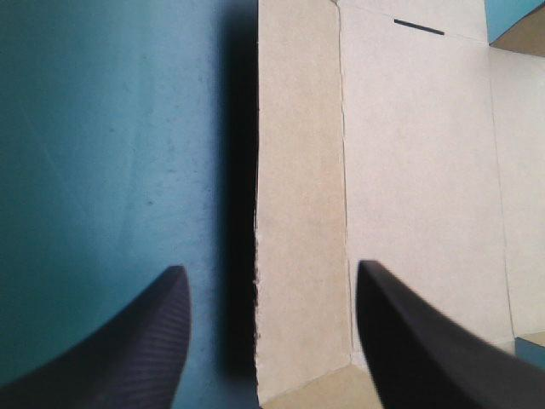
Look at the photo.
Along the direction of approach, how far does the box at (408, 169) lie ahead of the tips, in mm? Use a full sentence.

The axial distance from the jaws to the box at (408, 169) is 238 millimetres.

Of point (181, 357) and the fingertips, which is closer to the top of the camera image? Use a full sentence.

The fingertips are closer to the top edge than point (181, 357).

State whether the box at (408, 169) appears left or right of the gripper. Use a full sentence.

Relative to the gripper, the box at (408, 169) is on the right.

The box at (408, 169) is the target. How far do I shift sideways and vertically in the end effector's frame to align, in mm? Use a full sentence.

To center the box at (408, 169) on the tool axis, the gripper moves 119 millimetres to the right and 45 millimetres down.

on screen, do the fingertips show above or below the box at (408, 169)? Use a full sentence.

The fingertips appear below the box at (408, 169) in the photo.

